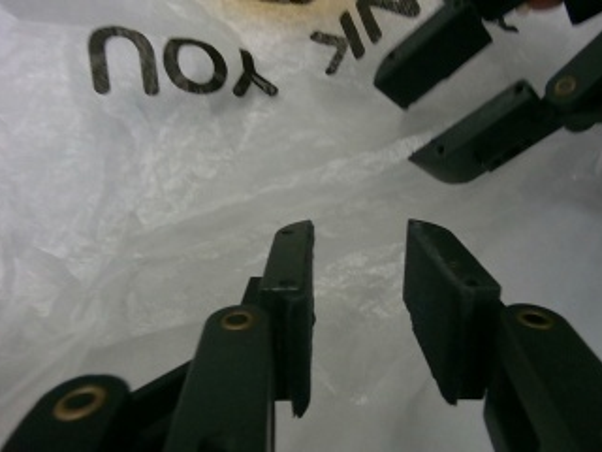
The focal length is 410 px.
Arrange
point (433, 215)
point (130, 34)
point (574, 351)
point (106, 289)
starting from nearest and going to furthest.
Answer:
point (574, 351) < point (106, 289) < point (433, 215) < point (130, 34)

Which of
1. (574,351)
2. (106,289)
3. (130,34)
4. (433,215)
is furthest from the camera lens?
(130,34)

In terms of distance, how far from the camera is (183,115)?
18.3 cm

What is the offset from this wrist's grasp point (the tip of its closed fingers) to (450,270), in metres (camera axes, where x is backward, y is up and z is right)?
(0.036, -0.001, 0.012)

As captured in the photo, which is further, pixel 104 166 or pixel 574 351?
pixel 104 166

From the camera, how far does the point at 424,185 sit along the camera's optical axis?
0.177m

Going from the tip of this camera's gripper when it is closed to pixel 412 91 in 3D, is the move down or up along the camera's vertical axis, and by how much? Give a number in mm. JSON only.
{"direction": "up", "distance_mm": 62}

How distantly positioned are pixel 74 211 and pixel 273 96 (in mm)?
97

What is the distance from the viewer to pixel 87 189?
0.165 meters

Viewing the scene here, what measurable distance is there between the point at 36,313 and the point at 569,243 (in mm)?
210

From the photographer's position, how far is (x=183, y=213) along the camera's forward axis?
163 mm

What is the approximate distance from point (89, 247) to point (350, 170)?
0.352 ft

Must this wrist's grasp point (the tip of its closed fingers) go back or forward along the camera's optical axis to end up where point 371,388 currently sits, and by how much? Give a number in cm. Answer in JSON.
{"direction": "forward", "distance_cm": 2.8}

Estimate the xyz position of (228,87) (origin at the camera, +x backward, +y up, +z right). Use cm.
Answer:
(-19.2, 6.4, -3.3)

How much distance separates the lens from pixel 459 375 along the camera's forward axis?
73mm

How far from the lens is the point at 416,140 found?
0.612 ft

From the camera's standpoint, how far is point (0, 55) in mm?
192

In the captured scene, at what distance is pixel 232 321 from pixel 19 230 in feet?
0.410

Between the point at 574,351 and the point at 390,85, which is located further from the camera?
the point at 390,85

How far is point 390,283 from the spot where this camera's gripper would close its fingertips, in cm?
5.0

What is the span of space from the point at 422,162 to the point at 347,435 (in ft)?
0.308

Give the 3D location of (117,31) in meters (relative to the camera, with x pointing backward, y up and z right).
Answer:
(-0.202, 0.094, -0.088)

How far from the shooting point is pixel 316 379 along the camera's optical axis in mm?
141

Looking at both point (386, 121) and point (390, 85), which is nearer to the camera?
point (390, 85)

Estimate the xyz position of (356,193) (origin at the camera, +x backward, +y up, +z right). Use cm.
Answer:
(-17.3, 1.4, 2.4)

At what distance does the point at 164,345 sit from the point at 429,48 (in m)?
0.144

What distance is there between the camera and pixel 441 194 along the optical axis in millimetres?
176
